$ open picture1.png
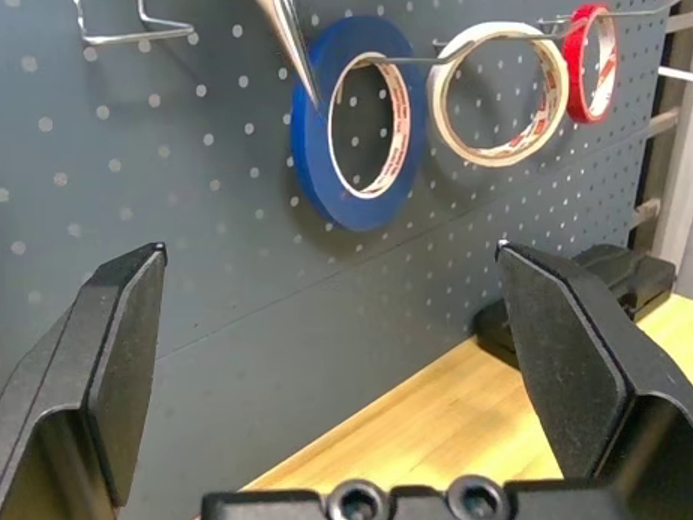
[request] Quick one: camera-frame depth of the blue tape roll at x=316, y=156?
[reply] 31.3 centimeters
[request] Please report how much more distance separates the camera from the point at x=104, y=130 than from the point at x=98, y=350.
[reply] 15.8 centimeters
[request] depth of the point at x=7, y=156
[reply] 22.0 centimeters
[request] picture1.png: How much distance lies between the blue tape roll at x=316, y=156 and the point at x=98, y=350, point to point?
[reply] 23.7 centimeters
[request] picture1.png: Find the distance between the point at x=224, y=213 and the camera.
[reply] 29.9 centimeters
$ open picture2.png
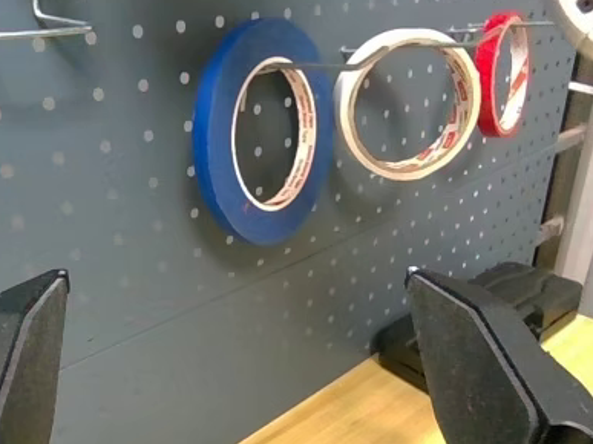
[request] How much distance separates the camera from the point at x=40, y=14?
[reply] 23.3 centimeters
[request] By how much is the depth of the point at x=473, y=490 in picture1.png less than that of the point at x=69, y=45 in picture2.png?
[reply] 18.3 centimeters
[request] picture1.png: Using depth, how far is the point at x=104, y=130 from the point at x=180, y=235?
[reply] 6.3 centimeters
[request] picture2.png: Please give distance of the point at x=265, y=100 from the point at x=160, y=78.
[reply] 6.8 centimeters
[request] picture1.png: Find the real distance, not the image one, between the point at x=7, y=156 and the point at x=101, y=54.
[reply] 5.5 centimeters
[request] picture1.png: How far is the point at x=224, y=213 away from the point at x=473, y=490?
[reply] 25.1 centimeters
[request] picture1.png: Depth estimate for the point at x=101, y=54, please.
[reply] 23.4 centimeters
